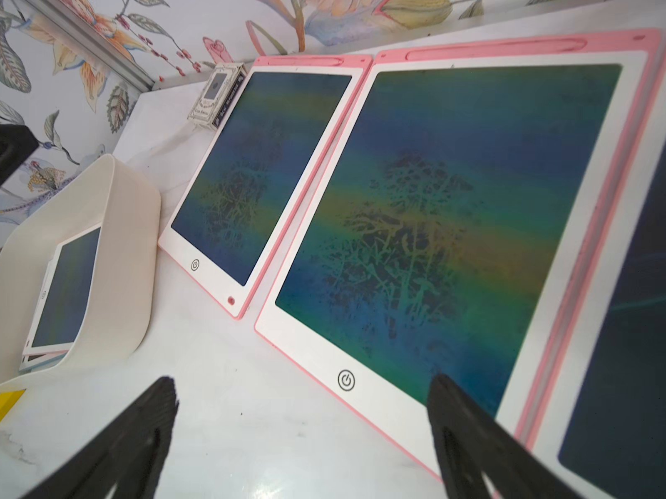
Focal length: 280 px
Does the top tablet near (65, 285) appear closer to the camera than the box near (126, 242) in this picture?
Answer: No.
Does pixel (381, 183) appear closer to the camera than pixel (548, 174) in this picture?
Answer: No.
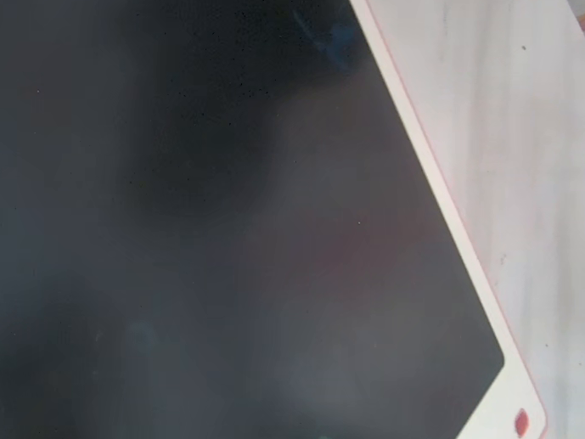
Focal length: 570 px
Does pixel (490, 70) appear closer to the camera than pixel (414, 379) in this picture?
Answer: No.
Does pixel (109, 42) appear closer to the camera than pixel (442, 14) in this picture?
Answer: Yes.
